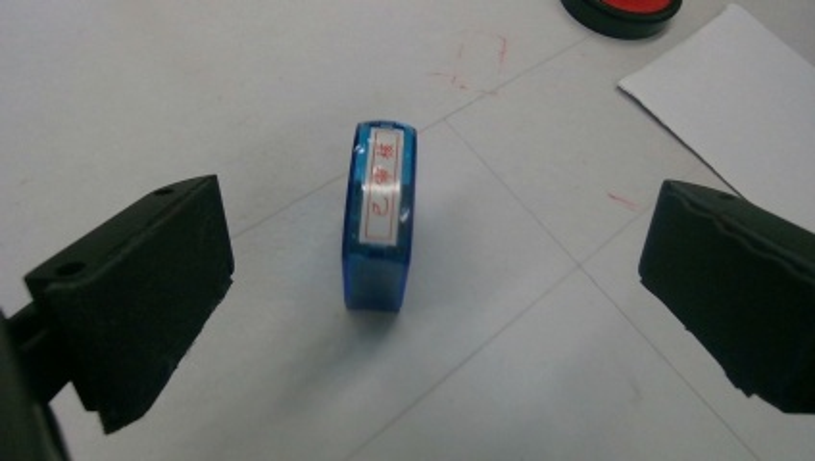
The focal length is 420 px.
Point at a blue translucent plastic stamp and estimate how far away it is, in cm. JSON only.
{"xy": [377, 233], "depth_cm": 11.3}
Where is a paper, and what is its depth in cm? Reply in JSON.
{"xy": [725, 89], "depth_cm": 22.7}
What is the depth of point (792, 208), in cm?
19.7
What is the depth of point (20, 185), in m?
0.167
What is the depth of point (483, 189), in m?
0.187
